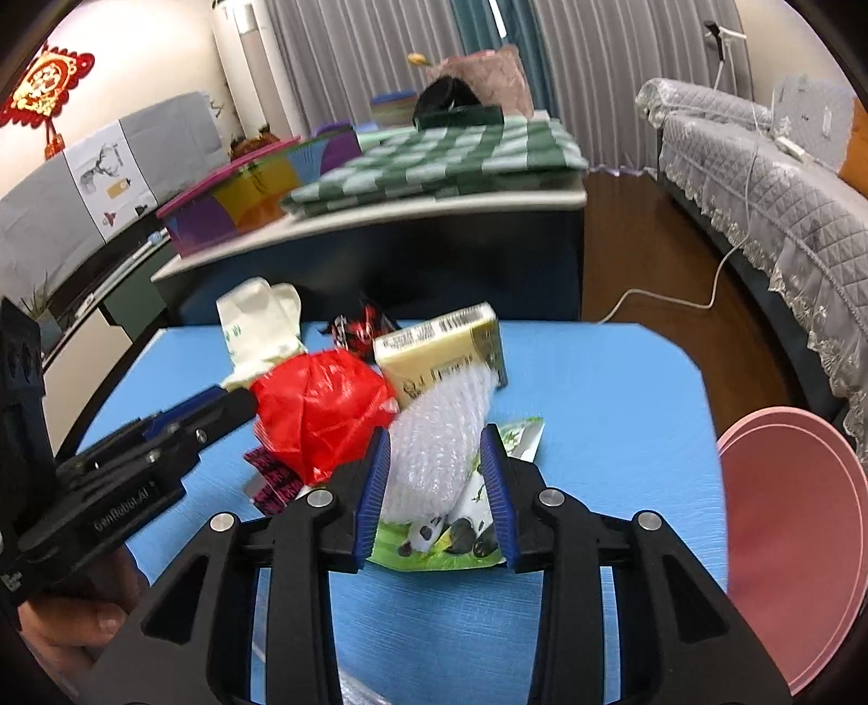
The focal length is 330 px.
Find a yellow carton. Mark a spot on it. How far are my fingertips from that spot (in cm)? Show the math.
Where the fingertips would meet: at (436, 448), depth ≈ 12.9 cm
Yellow carton: at (414, 358), depth ≈ 18.9 cm
Forward = object depth − fingertip depth = 18.9 − 12.9 = 6.0 cm
Right of the fingertips ≈ -1.2 cm
Down from the fingertips ≈ -3.5 cm
Total distance = √(forward² + right² + down²) = √(6.0² + (-1.2)² + (-3.5)²) = 7.0 cm
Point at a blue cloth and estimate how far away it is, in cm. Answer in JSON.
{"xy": [628, 439], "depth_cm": 16.6}
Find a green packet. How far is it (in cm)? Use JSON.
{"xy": [462, 539], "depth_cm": 10.9}
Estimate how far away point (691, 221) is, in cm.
93.9
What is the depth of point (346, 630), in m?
0.123
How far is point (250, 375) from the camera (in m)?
0.243
